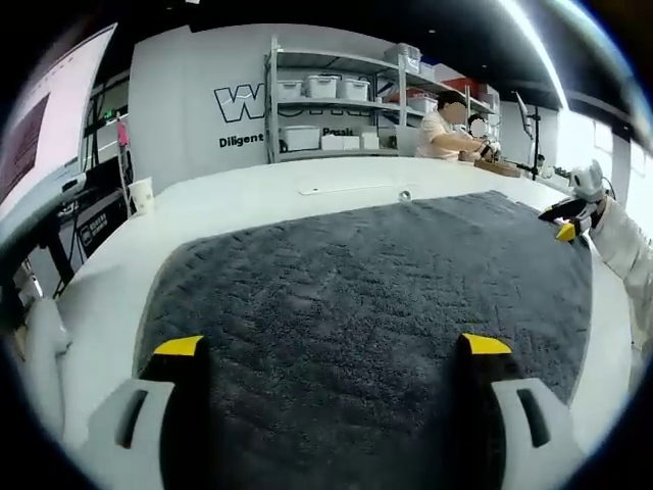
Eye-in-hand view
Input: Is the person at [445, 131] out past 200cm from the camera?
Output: No
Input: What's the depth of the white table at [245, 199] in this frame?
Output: 38.9cm
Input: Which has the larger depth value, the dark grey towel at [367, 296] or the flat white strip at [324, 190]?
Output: The flat white strip
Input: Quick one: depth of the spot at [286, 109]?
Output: 219.1cm
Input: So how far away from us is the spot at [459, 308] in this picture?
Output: 13.1cm
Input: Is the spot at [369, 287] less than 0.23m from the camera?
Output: Yes
